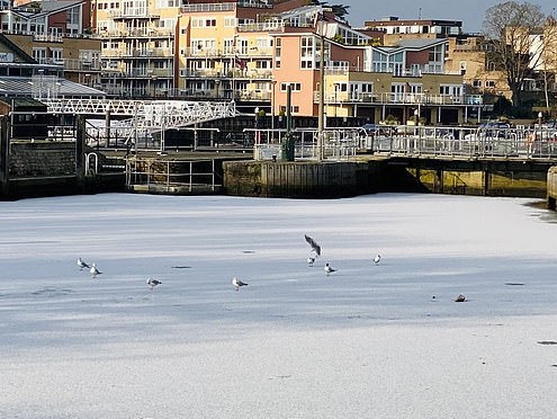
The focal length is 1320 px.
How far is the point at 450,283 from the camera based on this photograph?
20.6 meters

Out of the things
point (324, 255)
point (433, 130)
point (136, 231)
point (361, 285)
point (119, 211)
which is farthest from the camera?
point (433, 130)

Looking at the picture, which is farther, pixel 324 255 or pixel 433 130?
pixel 433 130

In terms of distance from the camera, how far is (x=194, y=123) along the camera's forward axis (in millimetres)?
71604

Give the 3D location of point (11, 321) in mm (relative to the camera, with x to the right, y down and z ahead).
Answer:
(-3268, 1368, 16254)

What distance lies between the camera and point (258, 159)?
48.0 metres

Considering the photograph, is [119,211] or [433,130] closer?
[119,211]

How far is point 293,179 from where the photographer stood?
4349 centimetres

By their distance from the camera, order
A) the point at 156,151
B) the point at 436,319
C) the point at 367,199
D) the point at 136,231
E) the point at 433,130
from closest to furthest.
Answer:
the point at 436,319 < the point at 136,231 < the point at 367,199 < the point at 156,151 < the point at 433,130

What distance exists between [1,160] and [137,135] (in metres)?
18.4

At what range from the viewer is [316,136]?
197 ft

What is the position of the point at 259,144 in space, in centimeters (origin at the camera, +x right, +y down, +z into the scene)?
(-85, -287, 5843)

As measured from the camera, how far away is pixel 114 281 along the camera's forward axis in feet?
65.8

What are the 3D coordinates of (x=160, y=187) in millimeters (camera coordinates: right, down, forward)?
(-4020, -749, 44851)

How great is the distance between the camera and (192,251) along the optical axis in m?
25.0

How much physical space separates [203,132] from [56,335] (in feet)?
153

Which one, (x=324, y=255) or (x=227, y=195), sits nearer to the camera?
(x=324, y=255)

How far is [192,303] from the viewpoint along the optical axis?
17.9 meters

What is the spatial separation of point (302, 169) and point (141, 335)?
93.5 ft

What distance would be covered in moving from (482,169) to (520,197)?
6.25 feet

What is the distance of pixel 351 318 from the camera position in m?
16.9

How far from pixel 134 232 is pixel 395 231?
5961 millimetres

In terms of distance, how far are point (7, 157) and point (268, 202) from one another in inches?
330
